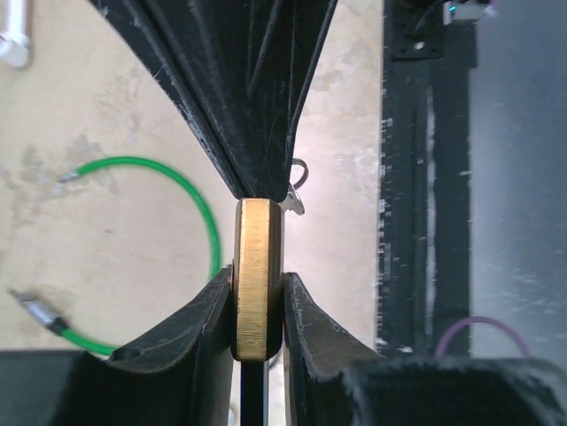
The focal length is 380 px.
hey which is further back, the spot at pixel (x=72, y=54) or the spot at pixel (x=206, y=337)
spot at pixel (x=72, y=54)
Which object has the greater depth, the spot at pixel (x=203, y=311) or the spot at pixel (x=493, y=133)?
spot at pixel (x=493, y=133)
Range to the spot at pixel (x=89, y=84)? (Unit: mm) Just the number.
579
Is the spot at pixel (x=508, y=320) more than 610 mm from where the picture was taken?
No
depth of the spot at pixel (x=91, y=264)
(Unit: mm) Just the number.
525
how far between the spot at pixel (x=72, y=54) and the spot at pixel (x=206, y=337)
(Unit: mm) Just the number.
659
